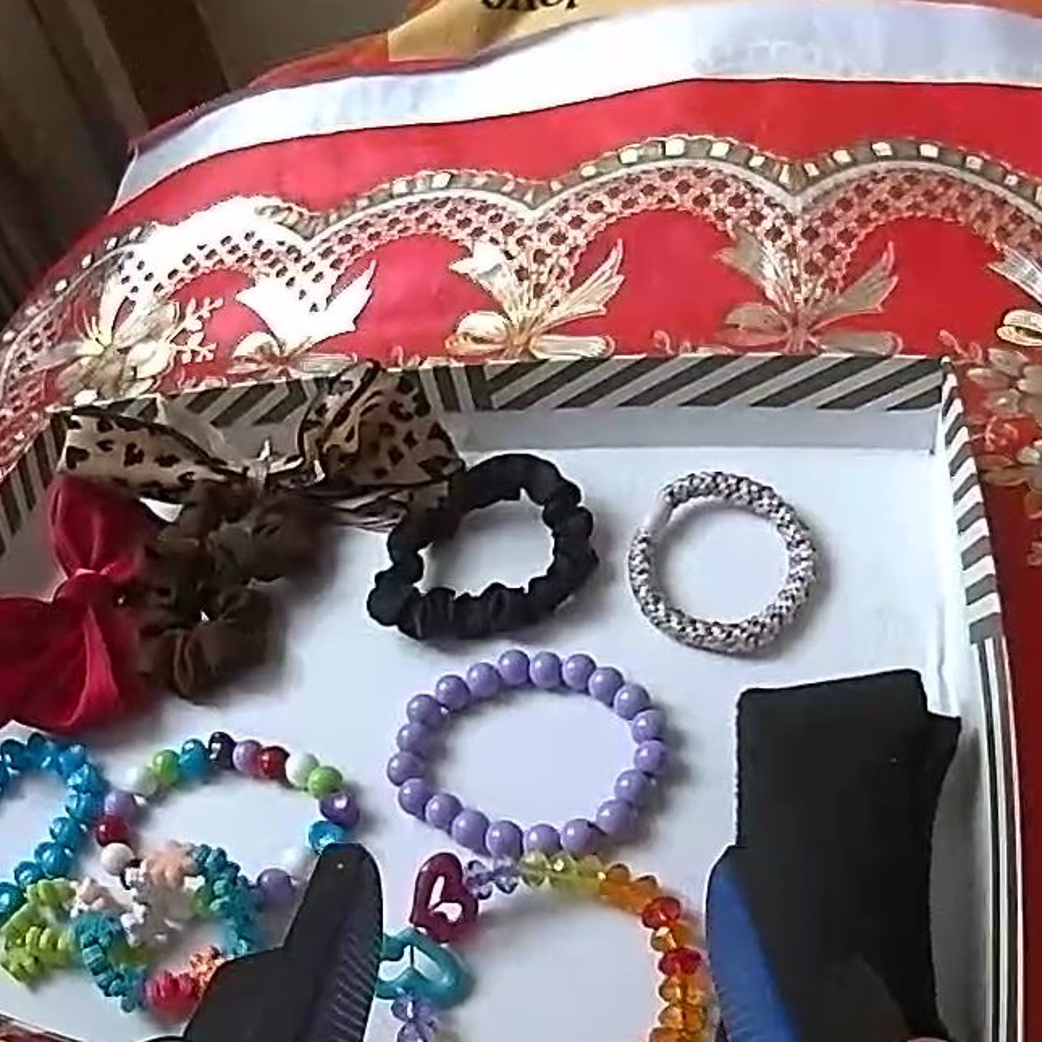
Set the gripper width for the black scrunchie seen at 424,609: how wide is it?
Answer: ~2.6 inches
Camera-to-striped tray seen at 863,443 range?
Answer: ~11.7 inches
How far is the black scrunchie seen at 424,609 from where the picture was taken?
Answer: ~11.0 inches
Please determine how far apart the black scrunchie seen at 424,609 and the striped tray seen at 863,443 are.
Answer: ~5.7 inches
